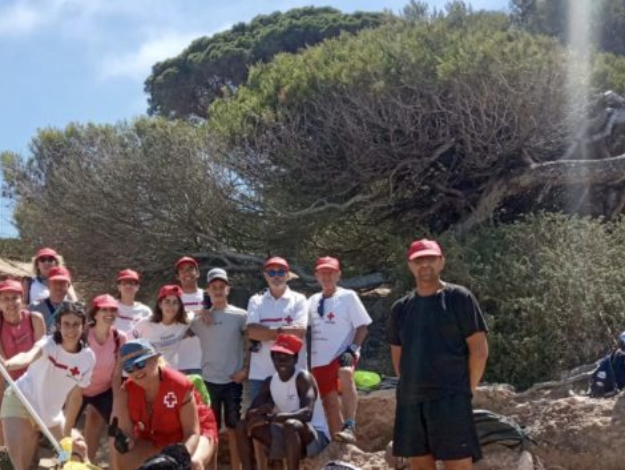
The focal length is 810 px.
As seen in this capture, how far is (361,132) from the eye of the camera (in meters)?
10.1

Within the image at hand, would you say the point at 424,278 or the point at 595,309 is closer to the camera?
the point at 424,278

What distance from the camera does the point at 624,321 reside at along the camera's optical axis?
7.55 metres

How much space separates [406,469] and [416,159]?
583 centimetres

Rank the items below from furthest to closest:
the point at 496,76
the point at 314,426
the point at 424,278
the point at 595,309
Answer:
the point at 496,76 → the point at 595,309 → the point at 314,426 → the point at 424,278

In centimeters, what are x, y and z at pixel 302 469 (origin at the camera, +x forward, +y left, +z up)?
(524, 6, -154)

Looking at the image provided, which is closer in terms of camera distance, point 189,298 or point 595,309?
point 189,298

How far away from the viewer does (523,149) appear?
33.6 ft

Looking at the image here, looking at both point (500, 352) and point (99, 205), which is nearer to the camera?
point (500, 352)

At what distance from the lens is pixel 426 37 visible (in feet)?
34.0

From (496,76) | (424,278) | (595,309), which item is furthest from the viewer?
(496,76)

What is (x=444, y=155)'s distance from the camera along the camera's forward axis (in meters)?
10.7

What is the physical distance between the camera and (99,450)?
6416 millimetres

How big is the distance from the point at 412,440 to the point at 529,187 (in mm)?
6663

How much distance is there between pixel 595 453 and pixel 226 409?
2490 millimetres

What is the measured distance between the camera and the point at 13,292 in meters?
5.26

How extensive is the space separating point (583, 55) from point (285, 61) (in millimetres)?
3937

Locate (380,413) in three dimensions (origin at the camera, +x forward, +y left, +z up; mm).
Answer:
(5901, -500, -1305)

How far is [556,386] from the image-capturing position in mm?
6213

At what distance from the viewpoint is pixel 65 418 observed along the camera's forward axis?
494cm

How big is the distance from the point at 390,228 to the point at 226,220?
213 centimetres

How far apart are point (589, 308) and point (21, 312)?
500 centimetres

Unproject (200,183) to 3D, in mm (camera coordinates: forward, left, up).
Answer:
(10229, 1424, 654)
